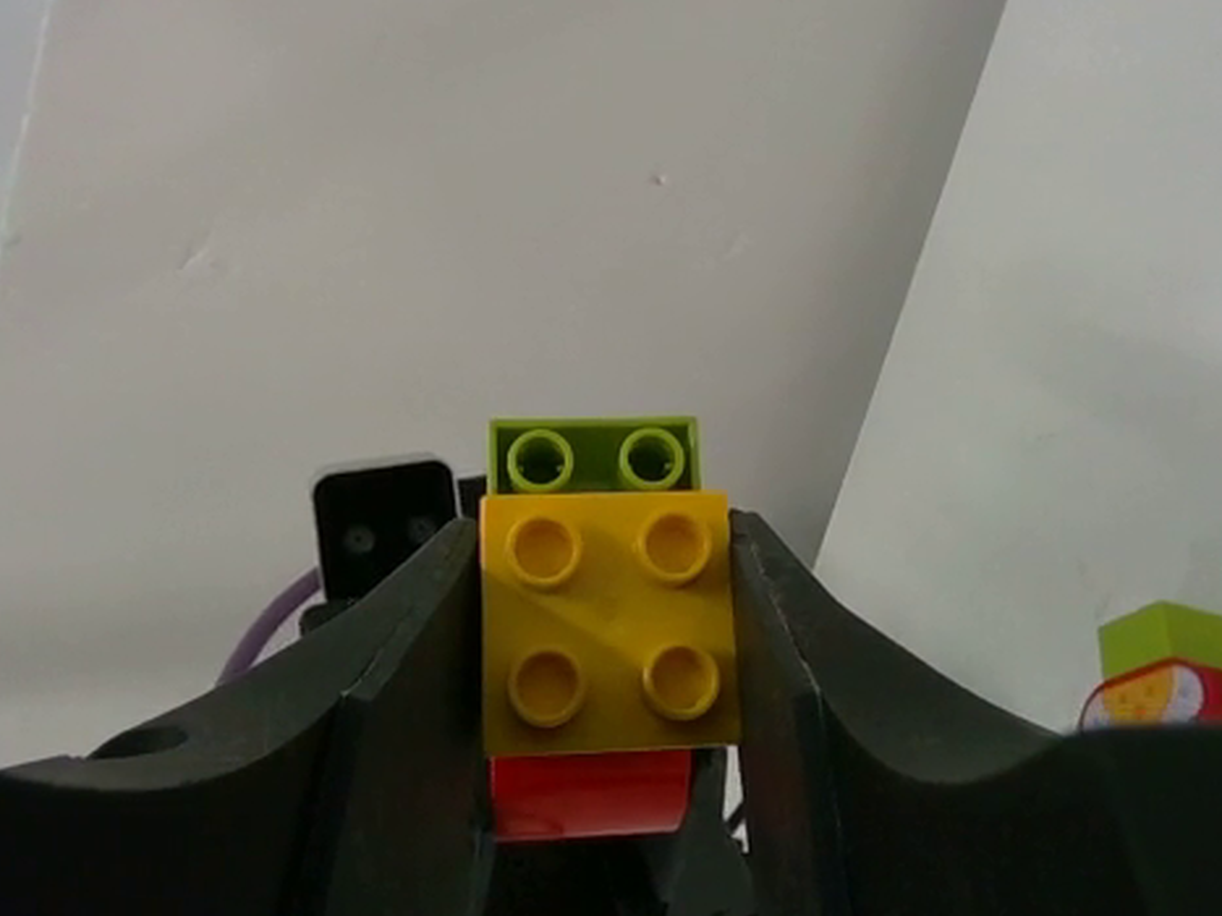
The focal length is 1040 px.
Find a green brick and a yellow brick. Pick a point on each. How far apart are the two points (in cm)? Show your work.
Green brick: pixel (1163, 632), depth ≈ 32.2 cm
Yellow brick: pixel (605, 584), depth ≈ 12.8 cm
Offset across the image ≈ 17.4 cm
Depth offset = 32.2 - 12.8 = 19.4 cm
Straight-line distance = √(offset across the image² + depth offset²) = √(17.4² + 19.4²) = 26.1 cm
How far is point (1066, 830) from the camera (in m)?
0.04
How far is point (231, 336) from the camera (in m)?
0.66
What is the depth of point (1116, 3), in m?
0.50
